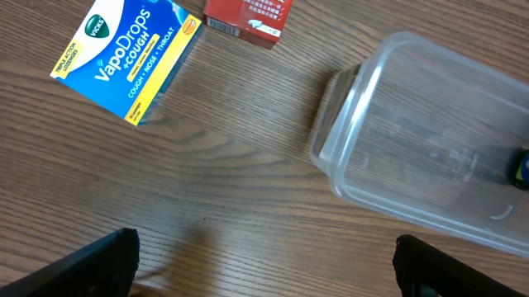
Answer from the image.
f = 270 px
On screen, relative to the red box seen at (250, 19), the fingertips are lower.
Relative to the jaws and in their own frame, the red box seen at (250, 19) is 13 mm left, 72 mm up and 198 mm forward.
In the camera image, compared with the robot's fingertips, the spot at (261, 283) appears lower.
